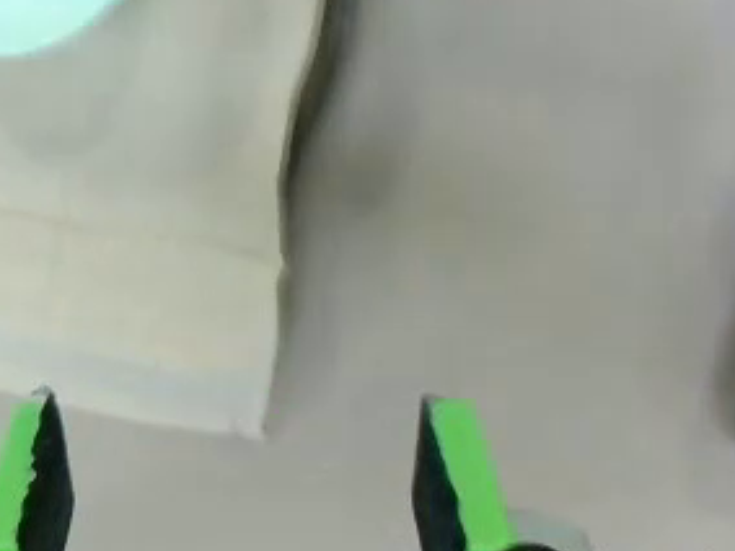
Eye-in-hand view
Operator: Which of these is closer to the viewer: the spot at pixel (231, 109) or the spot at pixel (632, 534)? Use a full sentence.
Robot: Measured from the camera, the closer of the spot at pixel (231, 109) and the spot at pixel (632, 534) is the spot at pixel (231, 109).
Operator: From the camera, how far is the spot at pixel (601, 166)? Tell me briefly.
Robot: The spot at pixel (601, 166) sits 32.2cm from the camera.
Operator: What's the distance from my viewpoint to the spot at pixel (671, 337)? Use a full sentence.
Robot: The estimated depth of the spot at pixel (671, 337) from the camera is 34.1cm.
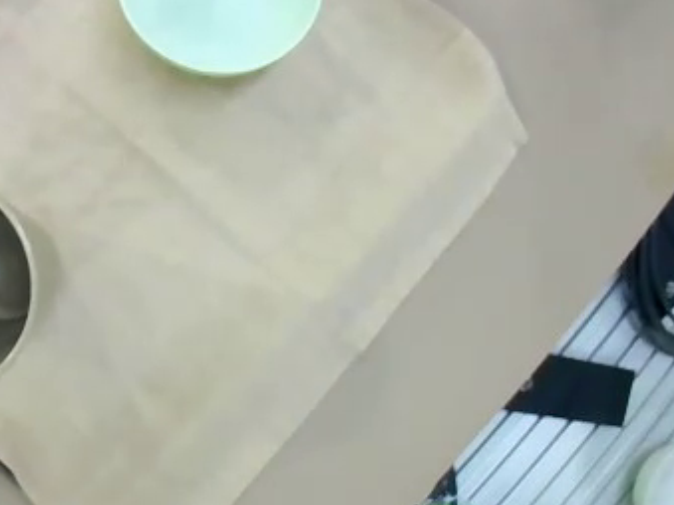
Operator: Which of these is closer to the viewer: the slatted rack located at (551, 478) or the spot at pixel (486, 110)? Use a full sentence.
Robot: Measured from the camera, the closer of the slatted rack located at (551, 478) and the spot at pixel (486, 110) is the spot at pixel (486, 110).
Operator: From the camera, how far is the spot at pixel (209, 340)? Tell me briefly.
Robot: The spot at pixel (209, 340) sits 42.4cm from the camera.
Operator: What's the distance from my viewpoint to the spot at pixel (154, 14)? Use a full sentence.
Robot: The estimated depth of the spot at pixel (154, 14) from the camera is 38.3cm.
